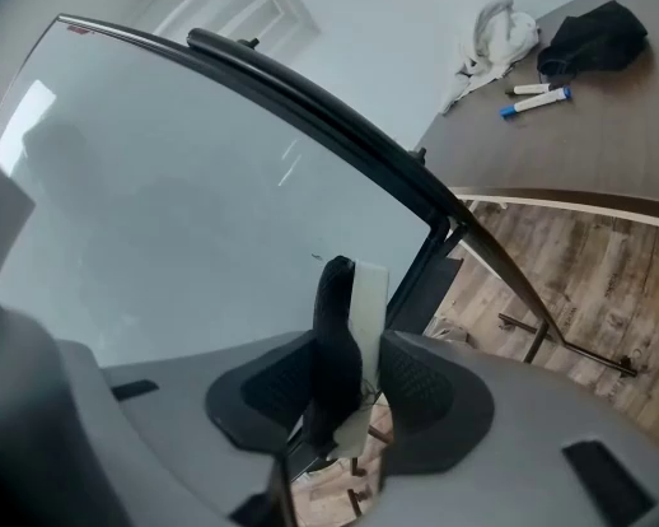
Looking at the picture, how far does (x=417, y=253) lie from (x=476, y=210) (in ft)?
4.438

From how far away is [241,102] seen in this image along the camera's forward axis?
0.410 ft

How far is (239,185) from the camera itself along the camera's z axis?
0.142 m

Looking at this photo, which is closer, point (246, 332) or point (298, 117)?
point (298, 117)

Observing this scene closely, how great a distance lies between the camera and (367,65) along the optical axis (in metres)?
0.776

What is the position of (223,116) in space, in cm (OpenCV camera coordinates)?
(-9.4, -12.0, 12.6)

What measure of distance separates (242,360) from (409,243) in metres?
0.161

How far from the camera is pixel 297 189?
14.9 centimetres

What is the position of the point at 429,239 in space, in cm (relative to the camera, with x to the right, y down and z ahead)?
(9.9, -2.2, 17.4)

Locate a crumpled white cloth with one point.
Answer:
[494, 32]

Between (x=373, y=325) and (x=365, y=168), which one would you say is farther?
(x=365, y=168)

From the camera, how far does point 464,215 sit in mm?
163

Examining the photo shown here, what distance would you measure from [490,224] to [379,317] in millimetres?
1317

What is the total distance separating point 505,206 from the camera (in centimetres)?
86.0

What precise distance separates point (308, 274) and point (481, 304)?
1.033m

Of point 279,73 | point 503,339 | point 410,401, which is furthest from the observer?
point 503,339

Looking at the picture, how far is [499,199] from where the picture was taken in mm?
229

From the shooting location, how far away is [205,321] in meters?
0.161
